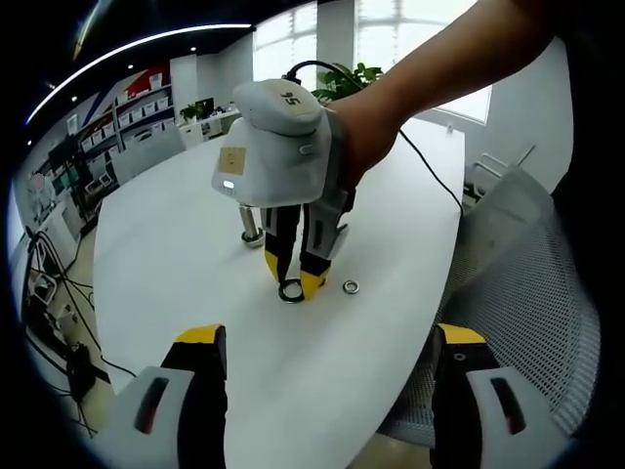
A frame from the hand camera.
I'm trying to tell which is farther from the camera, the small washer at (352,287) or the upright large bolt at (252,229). The upright large bolt.
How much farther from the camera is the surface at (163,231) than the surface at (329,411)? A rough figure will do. 8 inches.
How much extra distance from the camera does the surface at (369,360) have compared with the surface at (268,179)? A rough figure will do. 3 inches.
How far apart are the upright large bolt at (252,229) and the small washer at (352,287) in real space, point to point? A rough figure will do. 6 inches.
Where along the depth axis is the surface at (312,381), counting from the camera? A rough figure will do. 6 inches.
